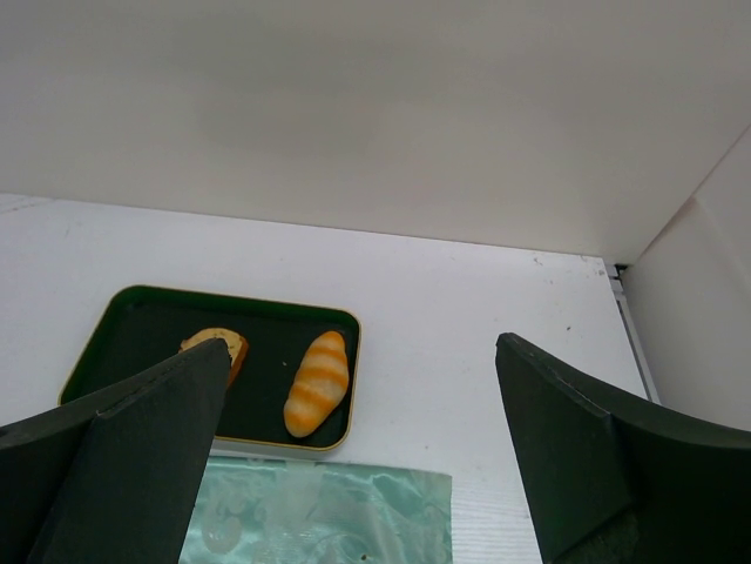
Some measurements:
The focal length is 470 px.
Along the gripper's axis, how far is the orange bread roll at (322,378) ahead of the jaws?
7 inches

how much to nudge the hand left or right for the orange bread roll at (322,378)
left by 2 inches

